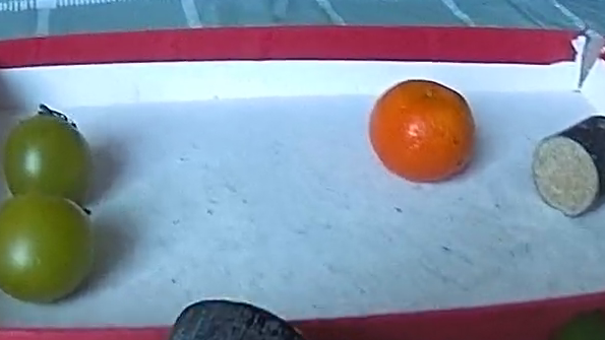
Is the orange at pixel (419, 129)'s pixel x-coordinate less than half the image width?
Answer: no
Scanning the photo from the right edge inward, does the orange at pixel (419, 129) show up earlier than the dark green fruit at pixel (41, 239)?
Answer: yes
